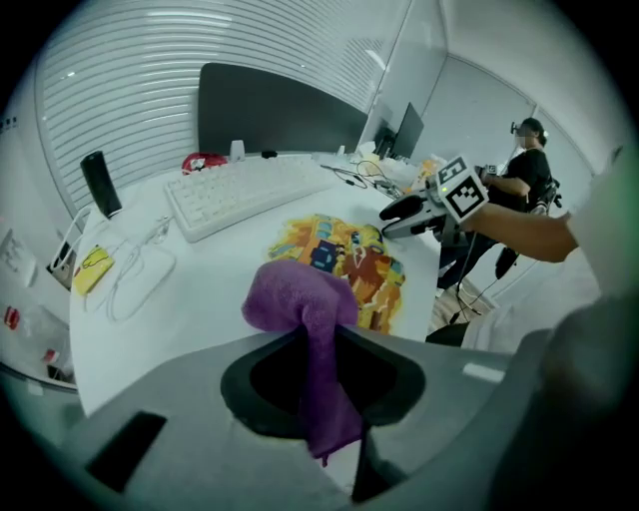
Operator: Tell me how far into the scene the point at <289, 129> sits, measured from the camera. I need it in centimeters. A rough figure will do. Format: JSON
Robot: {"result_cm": 42}
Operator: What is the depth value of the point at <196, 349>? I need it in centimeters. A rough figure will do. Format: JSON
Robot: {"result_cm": 10}
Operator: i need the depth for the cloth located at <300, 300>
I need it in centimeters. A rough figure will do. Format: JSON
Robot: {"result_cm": 10}
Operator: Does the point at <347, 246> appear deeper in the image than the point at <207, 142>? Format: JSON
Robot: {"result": false}
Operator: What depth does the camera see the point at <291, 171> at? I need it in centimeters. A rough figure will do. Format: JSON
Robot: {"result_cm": 30}
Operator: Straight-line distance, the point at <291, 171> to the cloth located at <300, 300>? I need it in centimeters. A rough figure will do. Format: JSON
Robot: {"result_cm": 30}
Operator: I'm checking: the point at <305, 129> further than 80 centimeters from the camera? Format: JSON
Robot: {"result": false}
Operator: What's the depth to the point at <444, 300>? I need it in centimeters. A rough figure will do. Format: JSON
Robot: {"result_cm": 139}
